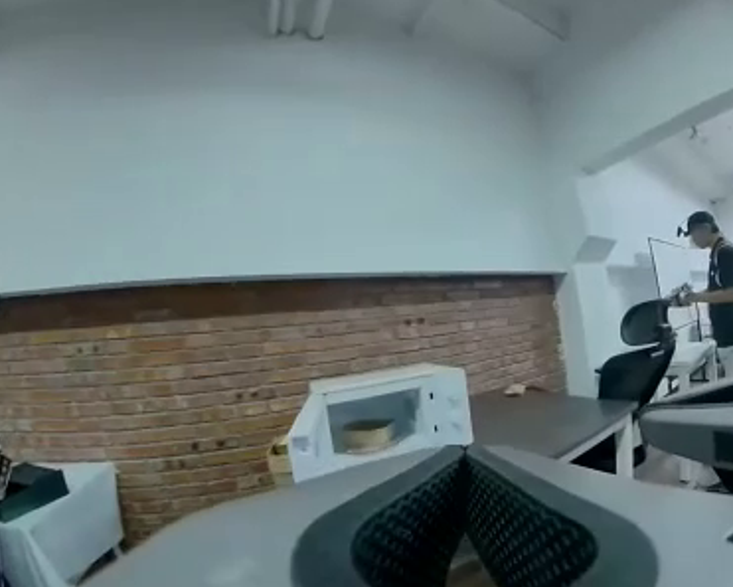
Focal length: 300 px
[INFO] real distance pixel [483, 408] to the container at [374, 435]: 594 mm
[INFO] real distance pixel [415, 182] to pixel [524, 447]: 1245 mm
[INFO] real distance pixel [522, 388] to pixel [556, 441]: 643 mm
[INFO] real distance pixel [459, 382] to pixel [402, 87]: 1579 mm
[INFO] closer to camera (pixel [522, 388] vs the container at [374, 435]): the container at [374, 435]
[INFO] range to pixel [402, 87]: 1501 mm
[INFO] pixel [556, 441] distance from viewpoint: 694 mm
